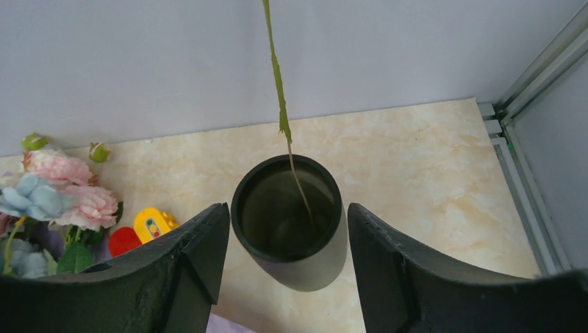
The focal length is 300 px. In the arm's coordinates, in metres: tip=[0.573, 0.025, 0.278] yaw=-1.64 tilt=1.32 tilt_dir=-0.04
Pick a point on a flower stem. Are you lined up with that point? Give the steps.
Flower stem: pixel (19, 223)
Spot straight below the gripper: (311, 272)
Error right in the image: about -0.302 m
Error up in the image: about 0.036 m
Image right, in the arm's axes = (cos(yaw), sin(yaw)) = (cos(-1.64), sin(-1.64)) = (-0.069, -0.998)
Image up, in the arm's axes = (-sin(yaw), cos(yaw)) = (0.998, -0.069)
Move = error right * image right + error up * image up = -0.302 * (-0.069, -0.998) + 0.036 * (0.998, -0.069) = (0.057, 0.299) m
Goal = tip + move = (0.573, 0.025) + (0.057, 0.299) = (0.630, 0.324) m
Distance to move = sqrt(0.057^2 + 0.299^2) = 0.304 m
Lined up (within 0.02 m)? 0.304 >= 0.02, so no
